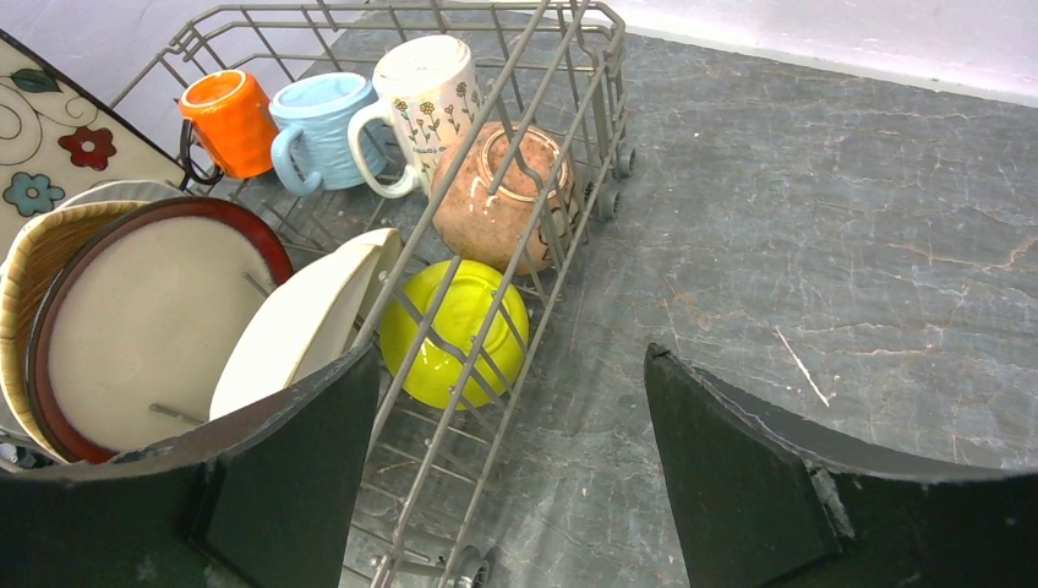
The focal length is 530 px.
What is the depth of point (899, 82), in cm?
50.2
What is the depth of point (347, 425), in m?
0.120
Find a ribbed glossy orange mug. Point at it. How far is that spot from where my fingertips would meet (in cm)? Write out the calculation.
Where the fingertips would meet: pixel (510, 355), depth ≈ 15.0 cm
Ribbed glossy orange mug: pixel (225, 103), depth ≈ 53.2 cm
Forward = object depth - fingertip depth = 53.2 - 15.0 = 38.2 cm
Right of the fingertips ≈ -29.3 cm
Down from the fingertips ≈ -21.1 cm
Straight-line distance = √(forward² + right² + down²) = √(38.2² + (-29.3)² + (-21.1)²) = 52.6 cm
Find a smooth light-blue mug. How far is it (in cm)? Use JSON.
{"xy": [315, 104], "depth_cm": 49.5}
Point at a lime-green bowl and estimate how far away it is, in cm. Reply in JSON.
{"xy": [433, 374], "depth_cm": 35.4}
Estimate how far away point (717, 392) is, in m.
0.104
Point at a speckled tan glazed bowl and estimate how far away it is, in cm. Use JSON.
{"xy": [481, 221], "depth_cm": 38.8}
